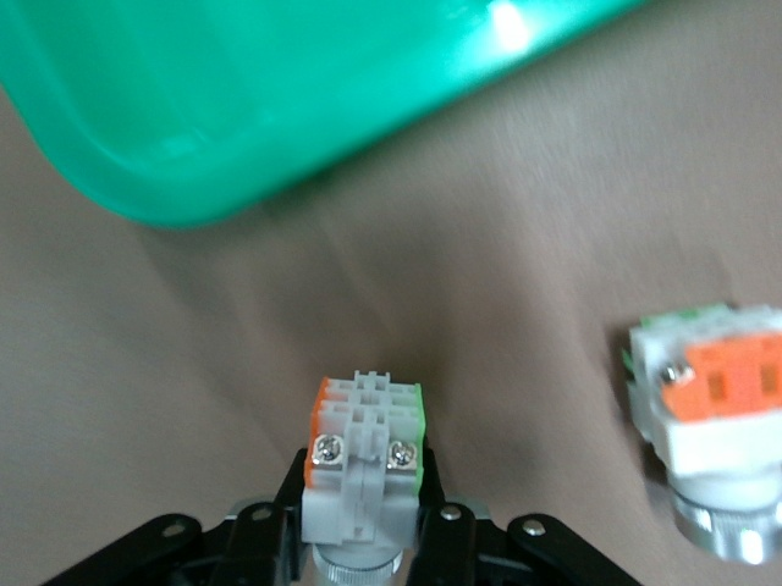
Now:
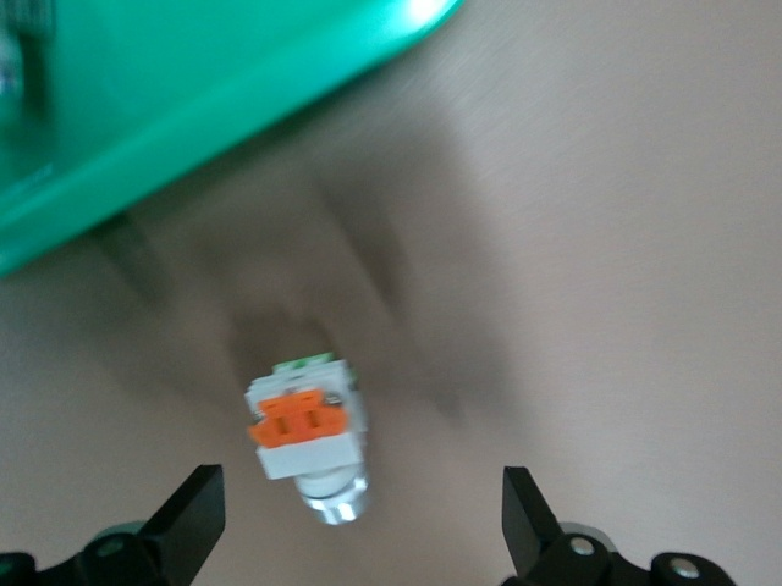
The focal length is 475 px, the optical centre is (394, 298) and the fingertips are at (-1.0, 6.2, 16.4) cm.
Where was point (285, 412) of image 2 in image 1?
[727, 364]
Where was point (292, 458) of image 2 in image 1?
[717, 442]
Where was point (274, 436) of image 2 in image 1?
[701, 402]
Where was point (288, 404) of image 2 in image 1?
[736, 353]
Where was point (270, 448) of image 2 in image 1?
[686, 422]
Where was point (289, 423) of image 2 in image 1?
[731, 383]
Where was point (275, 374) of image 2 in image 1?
[655, 324]
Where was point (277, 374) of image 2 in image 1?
[660, 324]
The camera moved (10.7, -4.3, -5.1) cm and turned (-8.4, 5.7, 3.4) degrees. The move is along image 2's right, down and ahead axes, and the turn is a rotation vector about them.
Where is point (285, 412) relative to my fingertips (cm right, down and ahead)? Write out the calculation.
In image 1: (727, 364)
Lens distortion: small
Corrected for the turn = (727, 364) rotated by (8.4, -5.7, -3.4) degrees = (660, 275)
Shift in x = 660 - 285 = 375 px
Pixels from centre = 660 - 394 = 266 px
Depth = (focal length * move right - pixels from centre * move ahead) / shift = (475 * 10.7 - 266 * (-5.1)) / 375 = (5082.5 - (-1356.6)) / 375 = 6439.1 / 375 = 17.2 cm
Right of the camera = (x - centre x) * depth / focal length = (285 - 394) * 17.2 / 475 = -3.9 cm
Down from the camera = (y - centre y) * depth / focal length = (412 - 298) * 17.2 / 475 = 4.1 cm
From the fingertips = (right, down, depth) - fingertips = (-3.9, 4.1, 17.2) - (-1.0, 6.2, 16.4) = (-2.9, -2.1, 0.8) cm
Between the fingers? no
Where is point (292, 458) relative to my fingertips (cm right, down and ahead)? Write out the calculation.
In image 1: (717, 442)
Lens distortion: small
Corrected for the turn = (717, 442) rotated by (8.4, -5.7, -3.4) degrees = (649, 346)
Shift in x = 649 - 292 = 357 px
Pixels from centre = 649 - 394 = 255 px
Depth = (focal length * move right - pixels from centre * move ahead) / shift = (475 * 10.7 - 255 * (-5.1)) / 357 = (5082.5 - (-1300.5)) / 357 = 6383 / 357 = 17.9 cm
Right of the camera = (x - centre x) * depth / focal length = (292 - 394) * 17.9 / 475 = -3.8 cm
Down from the camera = (y - centre y) * depth / focal length = (458 - 298) * 17.9 / 475 = 6.0 cm
From the fingertips = (right, down, depth) - fingertips = (-3.8, 6.0, 17.9) - (-1.0, 6.2, 16.4) = (-2.8, -0.2, 1.5) cm
Between the fingers? maybe
